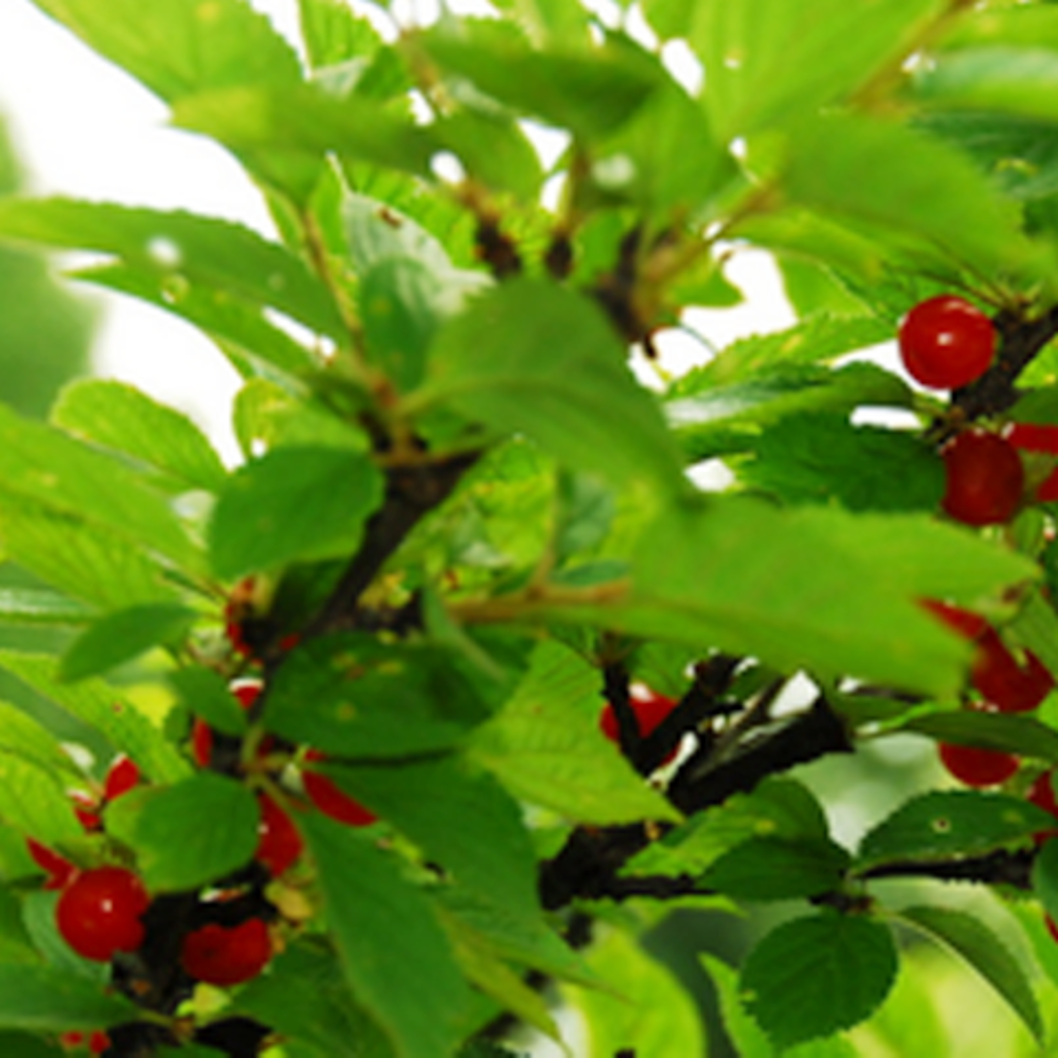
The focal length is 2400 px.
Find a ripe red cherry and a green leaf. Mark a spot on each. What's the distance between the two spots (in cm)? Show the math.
Ripe red cherry: at (946, 342), depth ≈ 32.4 cm
Green leaf: at (785, 591), depth ≈ 23.6 cm
Offset across the image ≈ 4.4 cm
Depth offset = 32.4 − 23.6 = 8.8 cm
Distance = √(offset across the image² + depth offset²) = √(4.4² + 8.8²) = 9.8 cm
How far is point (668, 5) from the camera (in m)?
0.27
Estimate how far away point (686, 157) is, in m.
0.23
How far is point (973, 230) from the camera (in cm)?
22.8
